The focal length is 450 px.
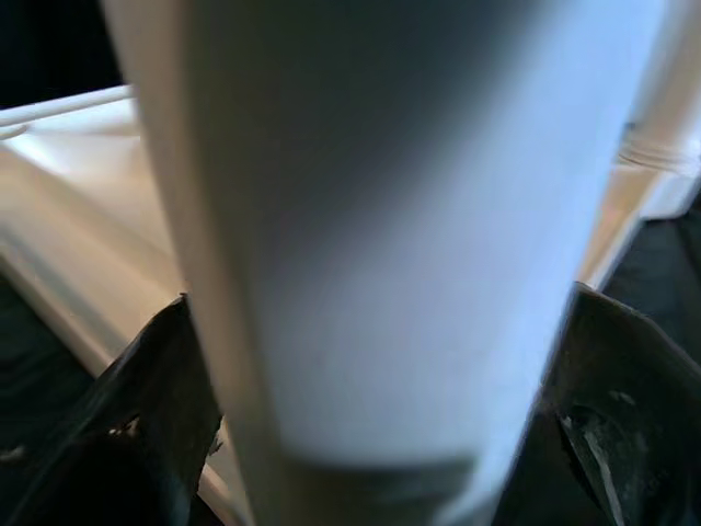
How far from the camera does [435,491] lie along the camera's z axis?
0.063 meters

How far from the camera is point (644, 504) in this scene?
6.0 cm

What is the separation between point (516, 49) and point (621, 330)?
4.5 cm

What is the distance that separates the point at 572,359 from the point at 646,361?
12 mm

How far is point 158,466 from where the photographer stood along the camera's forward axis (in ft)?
0.212

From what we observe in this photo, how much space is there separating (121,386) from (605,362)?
7.3cm

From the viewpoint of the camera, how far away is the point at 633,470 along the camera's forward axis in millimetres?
63

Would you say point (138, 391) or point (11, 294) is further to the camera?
point (11, 294)

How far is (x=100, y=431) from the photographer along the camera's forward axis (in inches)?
2.28

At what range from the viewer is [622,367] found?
2.61 inches

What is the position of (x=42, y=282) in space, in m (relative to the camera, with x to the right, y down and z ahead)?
(-0.123, 0.010, 0.174)

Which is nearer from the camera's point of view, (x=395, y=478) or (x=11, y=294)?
(x=395, y=478)

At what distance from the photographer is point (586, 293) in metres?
0.076

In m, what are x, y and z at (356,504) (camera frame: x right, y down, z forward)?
(0.001, 0.035, 0.062)

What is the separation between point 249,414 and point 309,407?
14 mm

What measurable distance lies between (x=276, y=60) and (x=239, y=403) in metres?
0.049

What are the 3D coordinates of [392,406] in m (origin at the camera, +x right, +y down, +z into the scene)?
(0.005, 0.019, 0.056)

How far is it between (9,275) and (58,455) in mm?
163

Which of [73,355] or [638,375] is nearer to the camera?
[638,375]

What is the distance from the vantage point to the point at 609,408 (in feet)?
0.220

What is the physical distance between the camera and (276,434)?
0.205ft
